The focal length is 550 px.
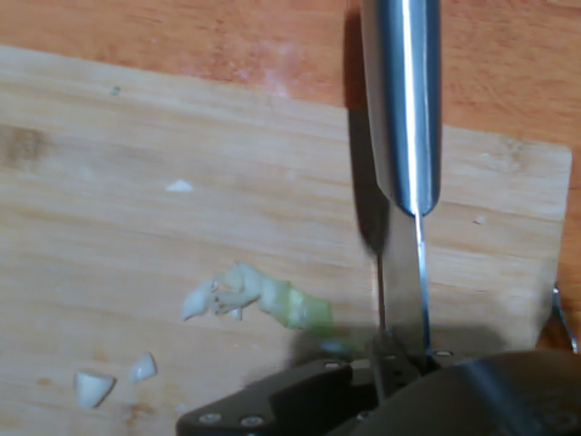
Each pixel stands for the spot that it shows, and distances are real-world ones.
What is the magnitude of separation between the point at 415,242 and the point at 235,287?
0.103 metres

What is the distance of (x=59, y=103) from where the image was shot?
24.8 cm

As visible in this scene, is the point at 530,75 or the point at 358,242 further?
the point at 530,75

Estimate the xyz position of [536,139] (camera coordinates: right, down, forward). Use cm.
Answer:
(11.9, -3.8, 26.2)

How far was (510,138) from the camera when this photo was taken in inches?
9.84

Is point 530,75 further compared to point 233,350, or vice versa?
point 530,75

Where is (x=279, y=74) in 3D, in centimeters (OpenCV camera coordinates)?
(-0.6, -6.9, 26.5)

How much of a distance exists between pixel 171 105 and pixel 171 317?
9.4 centimetres

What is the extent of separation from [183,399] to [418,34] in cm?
17.5

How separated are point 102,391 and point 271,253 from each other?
0.307ft

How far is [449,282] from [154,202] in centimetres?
13.6

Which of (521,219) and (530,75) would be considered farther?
(530,75)

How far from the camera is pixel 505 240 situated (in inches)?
9.64

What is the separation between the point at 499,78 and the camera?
0.875 ft

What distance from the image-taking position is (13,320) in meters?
0.240

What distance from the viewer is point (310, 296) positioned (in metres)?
0.241

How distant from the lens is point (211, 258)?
0.243 metres

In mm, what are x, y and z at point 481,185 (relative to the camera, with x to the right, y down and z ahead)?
(86, -15, 247)

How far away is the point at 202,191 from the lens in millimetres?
245

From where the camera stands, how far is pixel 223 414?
0.110 m
